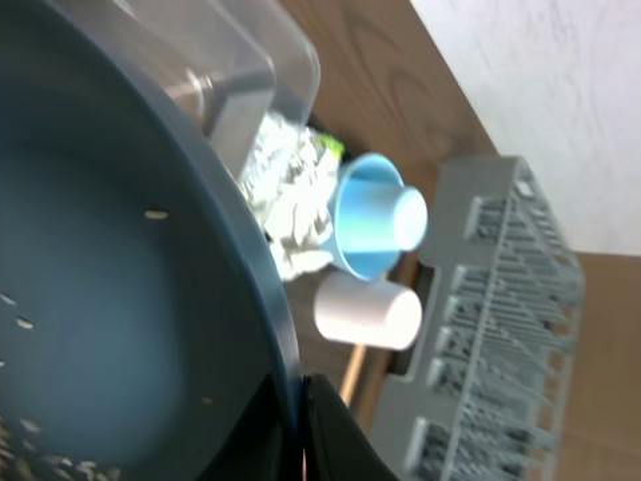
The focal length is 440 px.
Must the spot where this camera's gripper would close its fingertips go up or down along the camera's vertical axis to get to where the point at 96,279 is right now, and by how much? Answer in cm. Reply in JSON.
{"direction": "up", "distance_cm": 2.2}

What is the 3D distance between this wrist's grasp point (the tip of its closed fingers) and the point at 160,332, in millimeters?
47

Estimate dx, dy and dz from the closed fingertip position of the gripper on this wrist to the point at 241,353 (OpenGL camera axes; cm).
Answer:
(-1.3, 0.5, -1.5)

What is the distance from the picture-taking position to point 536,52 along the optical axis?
55.1cm

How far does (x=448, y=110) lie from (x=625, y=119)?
238 millimetres

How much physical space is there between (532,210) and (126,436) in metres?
0.65

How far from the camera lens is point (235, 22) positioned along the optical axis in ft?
0.85

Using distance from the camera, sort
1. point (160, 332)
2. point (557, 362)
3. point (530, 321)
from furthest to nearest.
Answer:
point (557, 362) > point (530, 321) > point (160, 332)

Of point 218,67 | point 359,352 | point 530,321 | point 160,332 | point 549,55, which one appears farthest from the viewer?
point 530,321

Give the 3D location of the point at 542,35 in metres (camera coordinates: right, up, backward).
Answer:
(0.261, 0.241, -0.526)

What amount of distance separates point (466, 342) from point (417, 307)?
0.438ft

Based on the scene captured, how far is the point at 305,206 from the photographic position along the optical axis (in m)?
0.35

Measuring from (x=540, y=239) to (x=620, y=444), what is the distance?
0.53m

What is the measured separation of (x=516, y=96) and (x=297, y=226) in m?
0.45

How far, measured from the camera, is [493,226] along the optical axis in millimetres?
553

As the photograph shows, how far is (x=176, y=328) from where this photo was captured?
11.8 centimetres

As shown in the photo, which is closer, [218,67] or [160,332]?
[160,332]

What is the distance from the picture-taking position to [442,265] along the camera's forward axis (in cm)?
56.6

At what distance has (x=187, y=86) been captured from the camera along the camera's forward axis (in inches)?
12.35

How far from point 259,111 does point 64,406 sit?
216mm

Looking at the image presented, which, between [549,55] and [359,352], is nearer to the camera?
[359,352]

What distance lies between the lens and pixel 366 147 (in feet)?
1.61

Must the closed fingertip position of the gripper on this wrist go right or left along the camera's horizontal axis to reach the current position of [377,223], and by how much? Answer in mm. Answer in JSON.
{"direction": "right", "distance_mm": 57}

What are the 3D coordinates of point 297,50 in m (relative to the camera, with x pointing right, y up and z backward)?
(-0.015, 0.118, -0.269)

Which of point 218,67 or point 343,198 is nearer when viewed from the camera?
point 218,67

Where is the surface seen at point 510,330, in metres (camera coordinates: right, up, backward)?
(0.296, -0.141, -0.698)

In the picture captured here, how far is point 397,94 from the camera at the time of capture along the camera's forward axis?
0.53 metres
